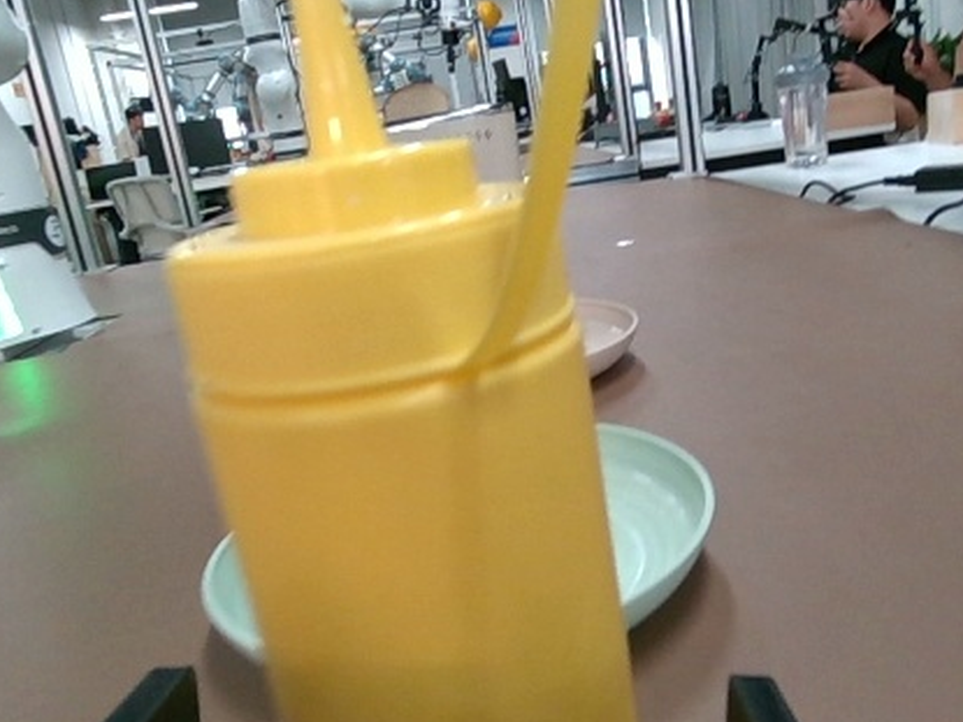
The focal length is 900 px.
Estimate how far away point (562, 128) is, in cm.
10.8
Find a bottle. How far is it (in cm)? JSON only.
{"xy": [414, 502], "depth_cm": 11.9}
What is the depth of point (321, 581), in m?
0.125
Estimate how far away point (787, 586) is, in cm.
32.1
